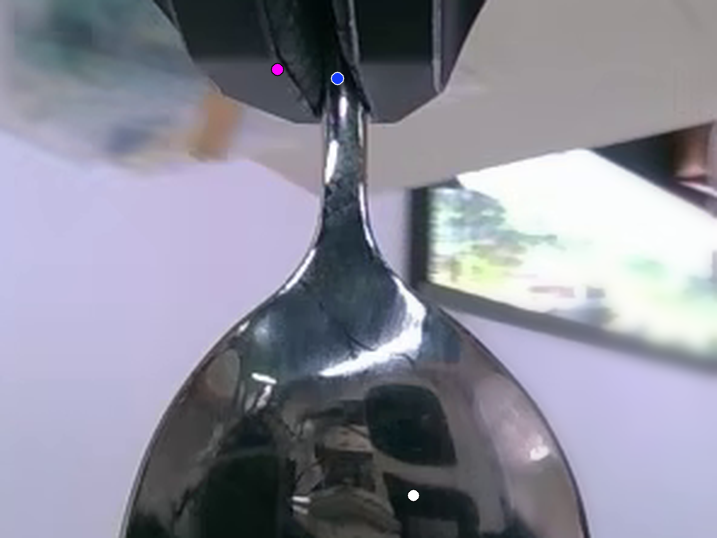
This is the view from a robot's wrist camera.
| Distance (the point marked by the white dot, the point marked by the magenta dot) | 0.049 meters. |
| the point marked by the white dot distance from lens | 0.107 meters. |
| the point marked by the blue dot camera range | 0.100 meters. |
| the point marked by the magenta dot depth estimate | 0.085 meters. |
